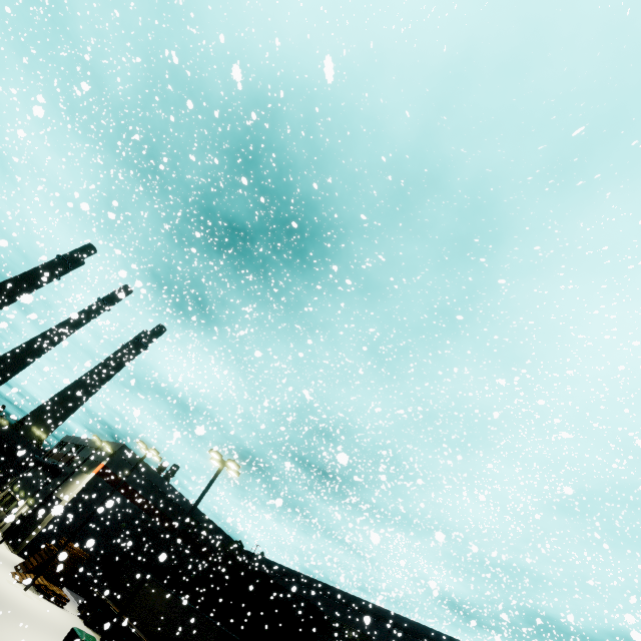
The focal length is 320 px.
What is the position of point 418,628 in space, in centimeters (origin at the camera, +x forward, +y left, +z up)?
(2733, -833, -2626)

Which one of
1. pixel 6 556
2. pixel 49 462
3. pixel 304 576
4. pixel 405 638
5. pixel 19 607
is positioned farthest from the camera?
pixel 49 462

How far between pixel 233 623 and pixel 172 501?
16465 mm

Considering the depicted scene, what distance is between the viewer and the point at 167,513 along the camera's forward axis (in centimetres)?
3672

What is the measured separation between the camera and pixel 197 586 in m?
29.2

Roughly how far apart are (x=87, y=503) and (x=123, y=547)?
6197 millimetres

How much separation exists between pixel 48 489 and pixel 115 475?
30.7 feet

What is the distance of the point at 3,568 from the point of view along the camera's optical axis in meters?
21.1

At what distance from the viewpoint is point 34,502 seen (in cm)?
3466

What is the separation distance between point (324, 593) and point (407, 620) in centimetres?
915

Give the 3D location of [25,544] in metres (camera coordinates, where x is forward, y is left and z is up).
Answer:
(27.67, 25.47, -19.33)

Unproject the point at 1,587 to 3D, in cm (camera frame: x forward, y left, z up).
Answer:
(1752, 1743, -1459)

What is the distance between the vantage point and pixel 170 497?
37031 millimetres

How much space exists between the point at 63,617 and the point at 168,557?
18.2 meters

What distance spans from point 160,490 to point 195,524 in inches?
257

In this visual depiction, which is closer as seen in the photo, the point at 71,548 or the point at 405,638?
the point at 71,548

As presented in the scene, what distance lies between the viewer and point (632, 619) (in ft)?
20.2

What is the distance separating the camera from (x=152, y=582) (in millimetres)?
26109

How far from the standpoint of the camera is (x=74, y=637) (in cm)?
1390

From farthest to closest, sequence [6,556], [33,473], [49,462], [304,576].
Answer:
[33,473]
[49,462]
[304,576]
[6,556]

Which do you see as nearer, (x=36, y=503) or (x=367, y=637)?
(x=367, y=637)

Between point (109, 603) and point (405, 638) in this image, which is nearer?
point (109, 603)

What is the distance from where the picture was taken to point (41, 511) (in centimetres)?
638
